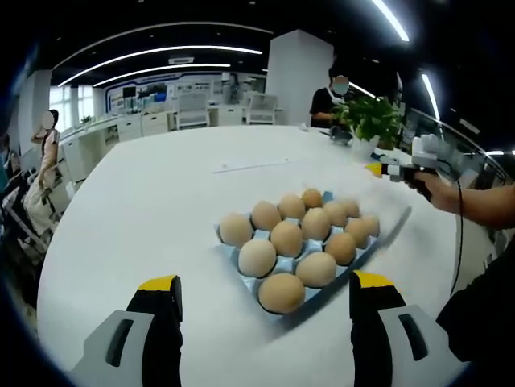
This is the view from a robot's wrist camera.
range the blue moulded egg tray at (x=285, y=265) to the brown egg at (x=286, y=234) (centimetres): 4
the brown egg at (x=286, y=234) aperture needed (centimetres): 4
the blue moulded egg tray z-depth (centimetres): 17
